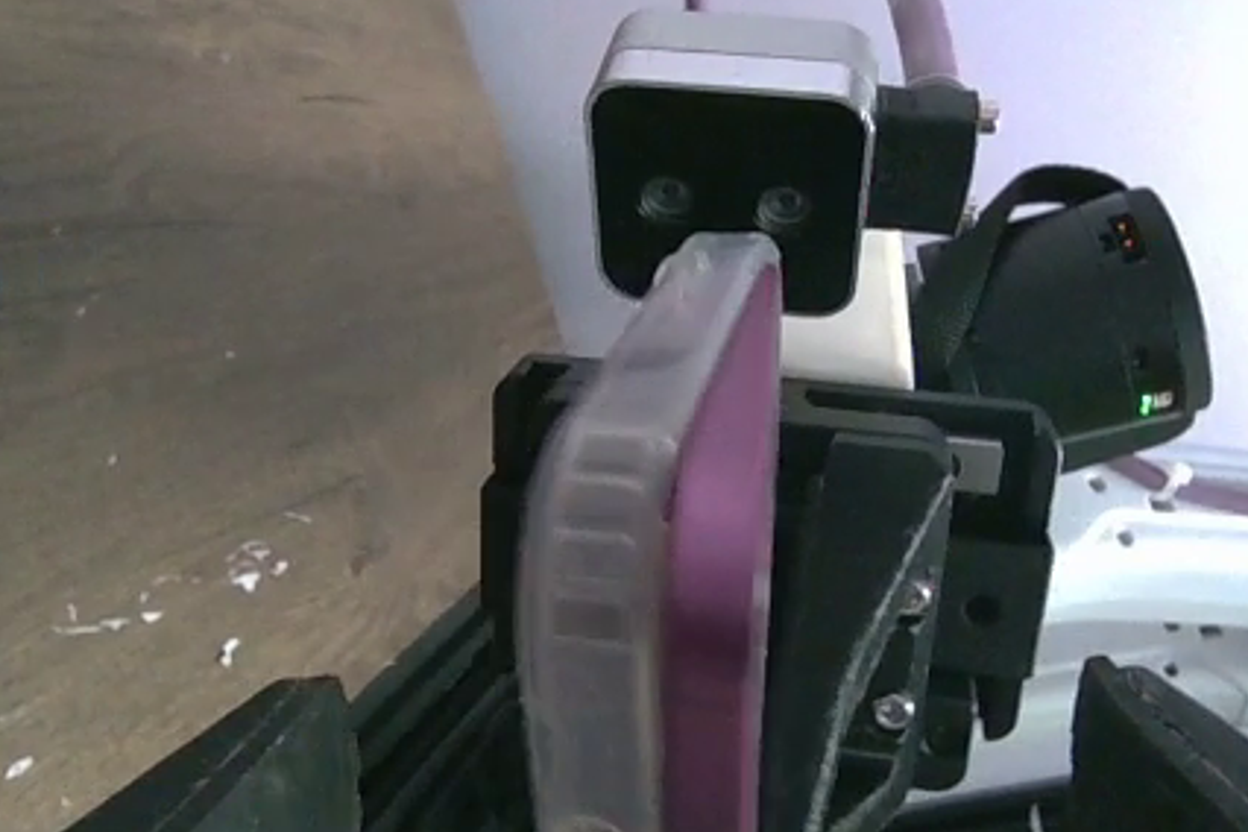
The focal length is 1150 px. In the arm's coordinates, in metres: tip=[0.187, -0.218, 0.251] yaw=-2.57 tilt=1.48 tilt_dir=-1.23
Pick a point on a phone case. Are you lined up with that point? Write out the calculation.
Phone case: pixel (593, 575)
Spot straight below the gripper: (713, 739)
Error right in the image ~ -0.019 m
Error up in the image ~ 0.003 m
Image right, in the arm's axes = (cos(yaw), sin(yaw)) = (cos(-2.57), sin(-2.57)) = (-0.841, -0.541)
Image up, in the arm's axes = (-sin(yaw), cos(yaw)) = (0.541, -0.841)
Move = error right * image right + error up * image up = -0.019 * (-0.841, -0.541) + 0.003 * (0.541, -0.841) = (0.018, 0.008) m
Target = tip + move = (0.187, -0.218) + (0.018, 0.008) = (0.205, -0.210) m
Distance to move = sqrt(0.018**2 + 0.008**2) = 0.01970 m
Lined up (within 0.02 m)? 0.01970 < 0.02, so yes
